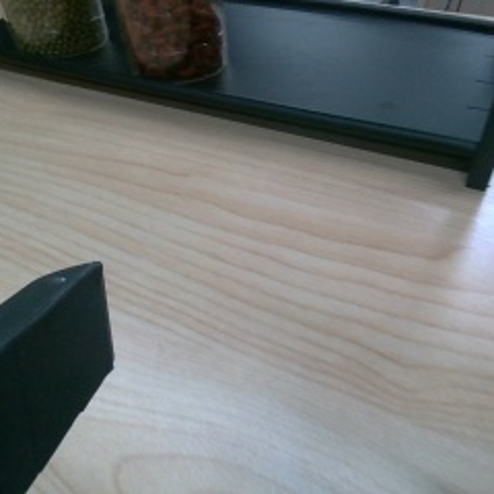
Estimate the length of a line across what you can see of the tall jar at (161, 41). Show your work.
Physical size ≈ 6.0 cm
Edges: (126, 41), (225, 41)
Size in the image = 225 - 126 = 99 px
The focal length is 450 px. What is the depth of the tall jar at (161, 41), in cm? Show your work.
Depth = focal length · physical size / size in the image = 450 · 6.0 / 99 = 27.3 cm
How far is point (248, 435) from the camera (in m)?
0.13
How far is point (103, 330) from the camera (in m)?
0.09
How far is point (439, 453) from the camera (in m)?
0.12
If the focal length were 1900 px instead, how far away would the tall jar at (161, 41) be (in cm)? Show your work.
Depth = focal length · physical size / size in the image = 1900 · 6.0 / 99 = 115.2 cm
